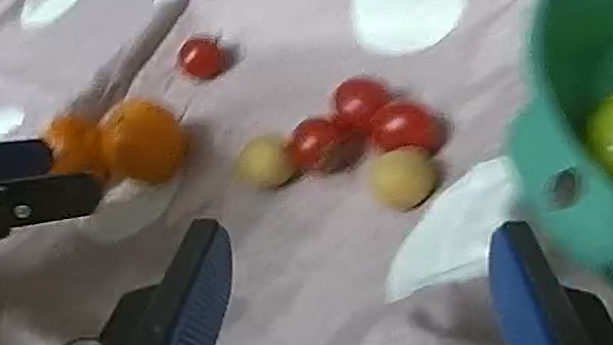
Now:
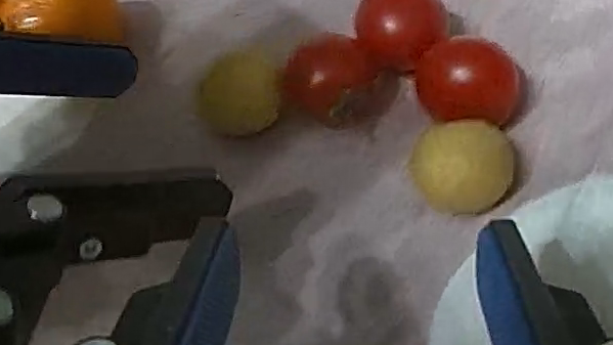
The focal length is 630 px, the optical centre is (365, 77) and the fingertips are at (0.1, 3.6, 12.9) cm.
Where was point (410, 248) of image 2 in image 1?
[374, 236]
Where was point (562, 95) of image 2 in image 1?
[469, 127]
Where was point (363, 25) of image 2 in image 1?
[336, 107]
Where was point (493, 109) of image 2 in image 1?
[418, 141]
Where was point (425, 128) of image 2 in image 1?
[375, 161]
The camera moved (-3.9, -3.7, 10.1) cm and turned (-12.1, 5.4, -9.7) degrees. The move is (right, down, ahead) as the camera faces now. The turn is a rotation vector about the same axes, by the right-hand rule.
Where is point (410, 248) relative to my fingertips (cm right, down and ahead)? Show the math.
In image 1: (374, 236)
Lens distortion: small
Without the rotation = (374, 236) rotated by (12.1, -5.4, 9.7) degrees = (300, 95)
Parallax in y = 95 - 248 = -153 px
Pixels from centre = 95 - 77 = 18 px
Depth = (focal length * move down - pixels from centre * move ahead) / parallax = (630 * (-3.7) - 18 * 10.1) / (-153) = (-2331 - 181.8) / (-153) = -2512.8 / (-153) = 16.4 cm
Right of the camera: about 1.2 cm
Down from the camera: about 4.6 cm
Offset = (right, down, depth) - fingertips = (1.2, 4.6, 16.4) - (0.1, 3.6, 12.9) = (1.1, 1.0, 3.5) cm
Would the fingertips close on that exact spot? no
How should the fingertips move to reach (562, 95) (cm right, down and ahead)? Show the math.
In image 1: (469, 127)
Lens distortion: small
Without the rotation = (469, 127) rotated by (12.1, -5.4, 9.7) degrees = (410, 6)
Parallax in x = 410 - 562 = -152 px
Pixels from centre = 410 - 365 = 45 px
Depth = (focal length * move right - pixels from centre * move ahead) / parallax = (630 * (-3.9) - 45 * 10.1) / (-152) = (-2457 - 454.5) / (-152) = -2911.5 / (-152) = 19.2 cm
Right of the camera: about 6.2 cm
Down from the camera: about 0.6 cm
Offset = (right, down, depth) - fingertips = (6.2, 0.6, 19.2) - (0.1, 3.6, 12.9) = (6.1, -3.0, 6.3) cm
Would the fingertips close on that exact spot? no
